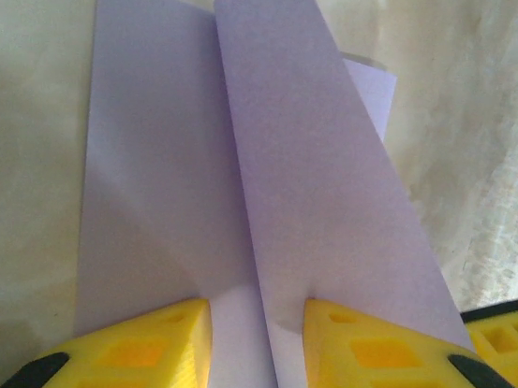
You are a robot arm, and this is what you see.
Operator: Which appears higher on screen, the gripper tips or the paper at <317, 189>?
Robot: the paper at <317, 189>
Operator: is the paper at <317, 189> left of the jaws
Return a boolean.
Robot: false
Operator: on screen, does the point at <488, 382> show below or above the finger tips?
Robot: below
